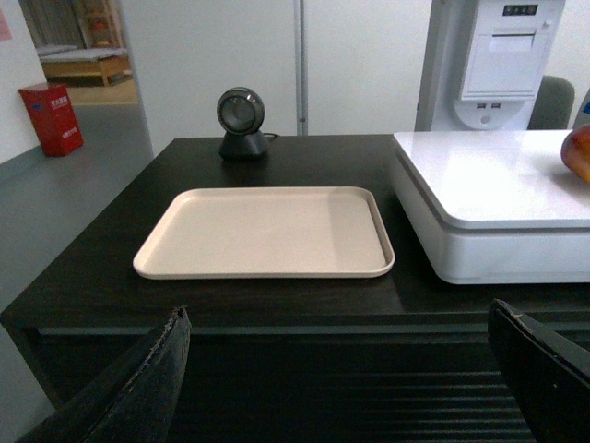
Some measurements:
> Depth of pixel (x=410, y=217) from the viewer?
~47.4 cm
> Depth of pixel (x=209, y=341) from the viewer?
~38.3 cm
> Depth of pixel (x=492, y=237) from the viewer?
~35.2 cm
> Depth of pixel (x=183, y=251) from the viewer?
~46.5 cm
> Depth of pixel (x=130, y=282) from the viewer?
~42.1 cm
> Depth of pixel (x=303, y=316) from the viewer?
~37.2 cm
